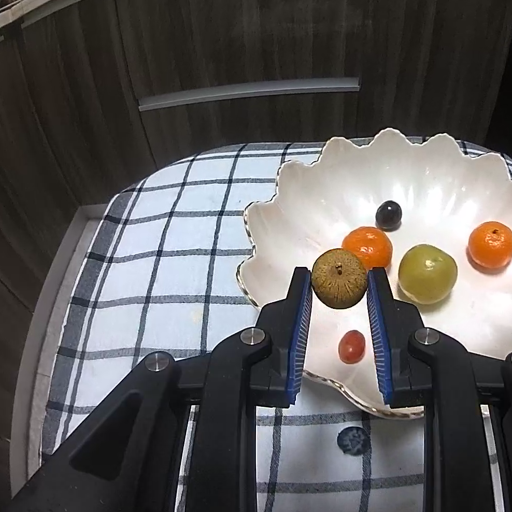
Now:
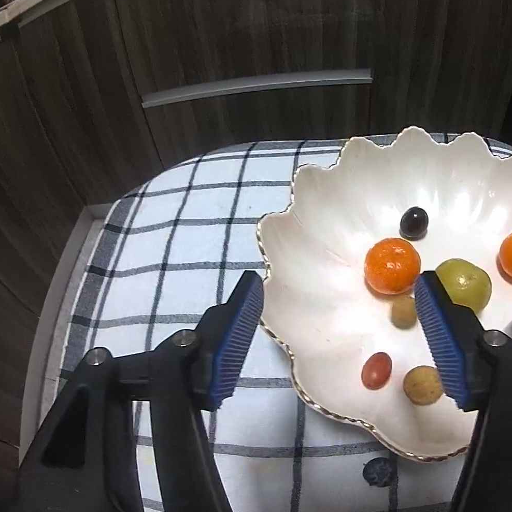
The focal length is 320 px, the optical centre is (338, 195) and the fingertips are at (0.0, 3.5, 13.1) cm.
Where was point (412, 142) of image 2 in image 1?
[388, 143]
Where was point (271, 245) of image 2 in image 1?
[257, 229]
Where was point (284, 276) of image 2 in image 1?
[268, 258]
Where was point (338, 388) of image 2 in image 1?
[316, 359]
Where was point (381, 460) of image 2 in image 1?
[354, 428]
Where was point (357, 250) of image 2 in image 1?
[334, 237]
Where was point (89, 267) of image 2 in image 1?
[89, 254]
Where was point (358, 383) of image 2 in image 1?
[335, 356]
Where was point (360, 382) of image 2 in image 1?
[337, 355]
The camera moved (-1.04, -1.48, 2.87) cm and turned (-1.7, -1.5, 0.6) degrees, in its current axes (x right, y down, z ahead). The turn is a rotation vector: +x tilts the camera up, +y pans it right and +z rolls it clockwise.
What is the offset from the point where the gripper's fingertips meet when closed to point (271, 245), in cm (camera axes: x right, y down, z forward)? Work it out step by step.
Same point in image 1: (257, 229)
Lens distortion: small
Without the rotation = (257, 229) rotated by (1.7, 1.5, -0.6) degrees = (266, 220)
Parallax in y = 220 - 245 = -25 px
Pixels from centre = 220 - 195 = 25 px
Depth = (focal length * move down - pixels from centre * move ahead) / parallax = (320 * (-1.48) - 25 * 2.87) / (-25) = (-473.6 - 71.75) / (-25) = -545.35 / (-25) = 21.8 cm
Right of the camera ~ -4.7 cm
Down from the camera ~ 3.5 cm
Offset = (right, down, depth) - fingertips = (-4.7, 3.5, 21.8) - (0.0, 3.5, 13.1) = (-4.7, 0.0, 8.7) cm
Between the fingers? no
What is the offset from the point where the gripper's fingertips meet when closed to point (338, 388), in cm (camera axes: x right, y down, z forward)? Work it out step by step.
Same point in image 1: (316, 359)
Lens distortion: too large to triangulate
Depth by eye ~ 16.1 cm
Right of the camera ~ 0.0 cm
Down from the camera ~ 11.2 cm
Offset = (right, down, depth) - fingertips = (0.0, 11.2, 16.1) - (0.0, 3.5, 13.1) = (0.0, 7.7, 3.0) cm
Between the fingers? no
